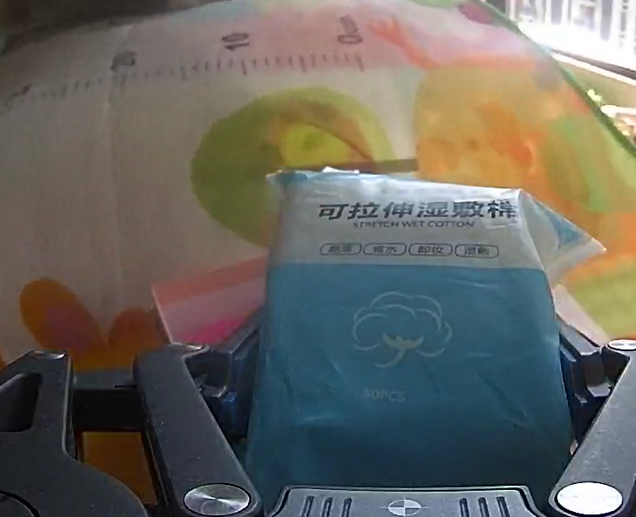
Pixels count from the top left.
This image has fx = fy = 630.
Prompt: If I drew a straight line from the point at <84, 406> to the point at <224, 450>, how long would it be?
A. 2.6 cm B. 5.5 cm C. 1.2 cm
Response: A. 2.6 cm

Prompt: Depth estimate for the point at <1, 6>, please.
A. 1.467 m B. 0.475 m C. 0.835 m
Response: C. 0.835 m

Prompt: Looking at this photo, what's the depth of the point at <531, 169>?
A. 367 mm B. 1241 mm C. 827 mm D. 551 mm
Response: D. 551 mm

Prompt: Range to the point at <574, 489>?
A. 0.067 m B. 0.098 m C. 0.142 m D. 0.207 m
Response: A. 0.067 m

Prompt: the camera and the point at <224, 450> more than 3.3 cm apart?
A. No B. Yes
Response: B. Yes

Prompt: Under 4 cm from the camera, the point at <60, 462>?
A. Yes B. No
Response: B. No

